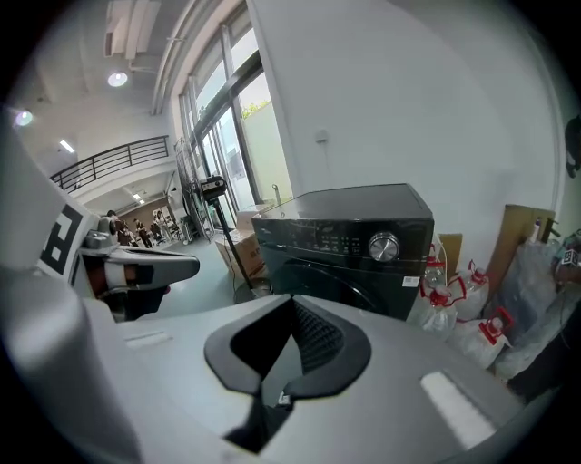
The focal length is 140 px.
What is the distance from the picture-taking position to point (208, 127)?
206.9cm

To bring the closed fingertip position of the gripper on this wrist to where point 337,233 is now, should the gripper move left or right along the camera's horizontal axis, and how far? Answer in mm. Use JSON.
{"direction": "right", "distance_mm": 112}

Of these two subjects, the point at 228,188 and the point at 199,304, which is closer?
the point at 199,304

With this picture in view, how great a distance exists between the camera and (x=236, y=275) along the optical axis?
5.018 ft

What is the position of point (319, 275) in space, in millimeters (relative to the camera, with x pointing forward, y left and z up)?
(415, -81, -147)

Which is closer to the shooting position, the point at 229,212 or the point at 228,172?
the point at 228,172

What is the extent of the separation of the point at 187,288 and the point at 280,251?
5.941 ft

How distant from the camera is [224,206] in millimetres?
2774

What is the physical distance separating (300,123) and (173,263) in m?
1.23

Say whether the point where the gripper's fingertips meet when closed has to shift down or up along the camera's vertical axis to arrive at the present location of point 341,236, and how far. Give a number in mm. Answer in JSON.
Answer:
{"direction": "up", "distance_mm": 35}

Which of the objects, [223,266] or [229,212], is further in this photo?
[229,212]

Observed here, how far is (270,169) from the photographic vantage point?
5.456 feet

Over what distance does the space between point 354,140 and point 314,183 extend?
456 millimetres

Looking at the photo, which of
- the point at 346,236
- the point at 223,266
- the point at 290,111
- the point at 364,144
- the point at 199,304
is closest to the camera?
the point at 346,236

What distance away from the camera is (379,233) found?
26.1 cm

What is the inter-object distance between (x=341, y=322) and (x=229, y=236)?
3.601 ft

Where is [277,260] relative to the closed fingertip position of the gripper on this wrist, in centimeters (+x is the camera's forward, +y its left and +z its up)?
(43.2, 5.7, -7.6)

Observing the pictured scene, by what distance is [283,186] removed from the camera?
161.8cm

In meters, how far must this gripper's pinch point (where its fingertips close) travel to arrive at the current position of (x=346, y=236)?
0.24

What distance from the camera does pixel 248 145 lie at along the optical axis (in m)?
1.72

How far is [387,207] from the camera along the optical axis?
294 mm

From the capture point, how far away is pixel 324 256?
37.1 cm

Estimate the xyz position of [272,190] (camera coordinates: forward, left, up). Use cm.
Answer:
(179.2, 27.6, 50.7)

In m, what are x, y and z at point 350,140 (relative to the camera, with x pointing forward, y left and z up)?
(0.802, -0.393, 0.606)

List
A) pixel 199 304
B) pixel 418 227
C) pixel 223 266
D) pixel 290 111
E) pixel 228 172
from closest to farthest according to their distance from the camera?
pixel 418 227, pixel 290 111, pixel 199 304, pixel 223 266, pixel 228 172

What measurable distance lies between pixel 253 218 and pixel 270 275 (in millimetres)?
297

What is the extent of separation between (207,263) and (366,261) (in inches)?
93.56
